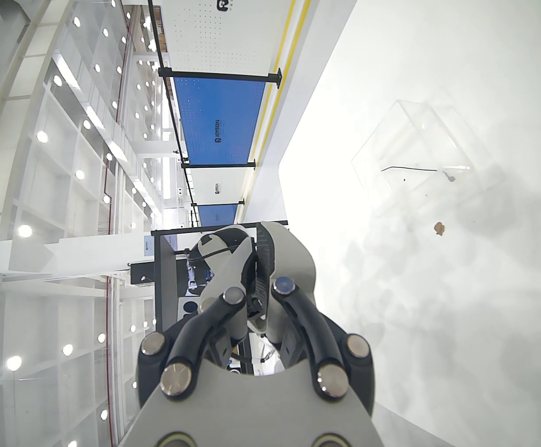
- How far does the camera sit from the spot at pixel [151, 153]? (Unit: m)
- Approximately 4.520 m
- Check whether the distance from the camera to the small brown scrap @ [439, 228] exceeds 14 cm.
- Yes
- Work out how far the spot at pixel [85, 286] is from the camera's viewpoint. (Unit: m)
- Approximately 3.143 m
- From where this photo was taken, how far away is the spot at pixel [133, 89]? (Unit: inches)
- Approximately 178.2 in
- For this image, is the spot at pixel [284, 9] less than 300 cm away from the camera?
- Yes
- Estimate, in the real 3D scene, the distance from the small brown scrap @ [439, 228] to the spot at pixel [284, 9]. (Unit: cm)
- Approximately 172.0 cm
